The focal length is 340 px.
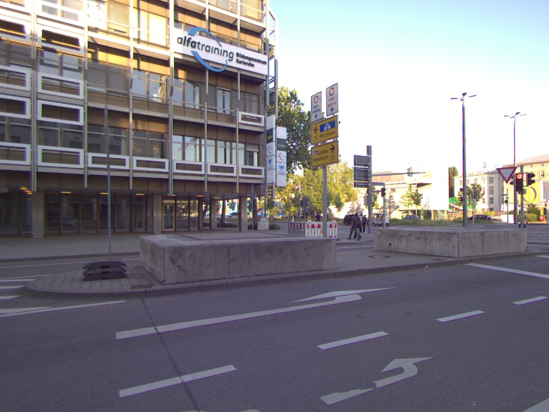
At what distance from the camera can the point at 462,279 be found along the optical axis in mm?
7212

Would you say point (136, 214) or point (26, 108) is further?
point (136, 214)

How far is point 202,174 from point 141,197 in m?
11.7

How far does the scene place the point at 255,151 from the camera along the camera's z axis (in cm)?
2906

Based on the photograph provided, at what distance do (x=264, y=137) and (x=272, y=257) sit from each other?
2138cm

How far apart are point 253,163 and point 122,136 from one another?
35.3ft

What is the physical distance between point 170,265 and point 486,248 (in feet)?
32.6

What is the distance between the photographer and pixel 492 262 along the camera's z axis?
9.37 m

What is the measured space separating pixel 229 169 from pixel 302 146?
11.3m

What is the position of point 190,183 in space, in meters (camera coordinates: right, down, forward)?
(-6.19, -1.63, 25.80)

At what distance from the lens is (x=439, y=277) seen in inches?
291

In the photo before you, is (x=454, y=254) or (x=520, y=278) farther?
(x=454, y=254)

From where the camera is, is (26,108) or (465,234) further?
(26,108)

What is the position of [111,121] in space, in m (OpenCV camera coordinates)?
(-10.65, -5.34, 23.22)

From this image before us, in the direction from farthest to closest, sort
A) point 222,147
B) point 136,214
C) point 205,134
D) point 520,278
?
point 136,214 → point 222,147 → point 205,134 → point 520,278

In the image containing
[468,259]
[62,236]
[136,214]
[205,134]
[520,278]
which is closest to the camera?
[520,278]

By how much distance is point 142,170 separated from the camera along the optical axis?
23.1 metres

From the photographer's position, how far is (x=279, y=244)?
7394mm

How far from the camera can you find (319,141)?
11319 mm

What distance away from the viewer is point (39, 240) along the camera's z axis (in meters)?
20.7

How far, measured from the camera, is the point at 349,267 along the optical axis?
7.93m

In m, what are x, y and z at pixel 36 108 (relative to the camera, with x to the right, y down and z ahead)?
(-13.47, -5.30, 20.30)

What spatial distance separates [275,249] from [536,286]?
5.33 metres
